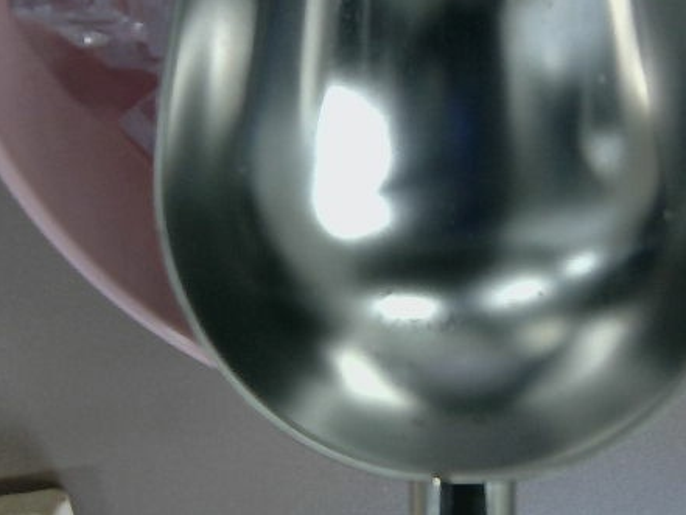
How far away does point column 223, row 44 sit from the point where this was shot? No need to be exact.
~12 centimeters
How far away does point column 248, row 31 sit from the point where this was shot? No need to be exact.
~12 centimeters
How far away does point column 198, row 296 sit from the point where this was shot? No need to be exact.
~12 centimeters
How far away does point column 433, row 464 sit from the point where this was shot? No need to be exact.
~11 centimeters
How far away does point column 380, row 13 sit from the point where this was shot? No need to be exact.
~12 centimeters
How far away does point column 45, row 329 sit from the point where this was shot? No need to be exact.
~25 centimeters
